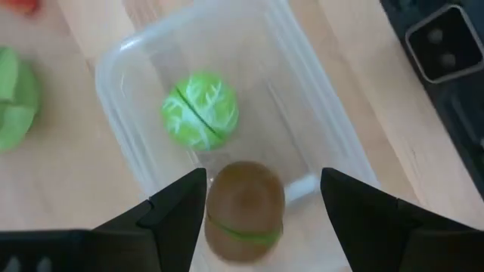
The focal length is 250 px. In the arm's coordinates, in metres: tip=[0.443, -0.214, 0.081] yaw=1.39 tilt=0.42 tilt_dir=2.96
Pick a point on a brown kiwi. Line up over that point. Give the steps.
Brown kiwi: at (243, 210)
Spot straight below the gripper: (257, 170)
Offset right in the image ~ -0.011 m
Offset up in the image ~ -0.020 m
Image right, in the arm's axes = (cos(yaw), sin(yaw)) = (cos(1.39), sin(1.39)) = (0.180, 0.984)
Image up, in the arm's axes = (-sin(yaw), cos(yaw)) = (-0.984, 0.180)
Move = offset right * image right + offset up * image up = -0.011 * (0.180, 0.984) + (-0.020) * (-0.984, 0.180) = (0.018, -0.014) m
Target = tip + move = (0.443, -0.214) + (0.018, -0.014) = (0.461, -0.228) m
Length of the move = sqrt(0.018**2 + (-0.014)**2) = 0.023 m
Lined up before the move (within 0.02 m)? 0.023 >= 0.02, so no
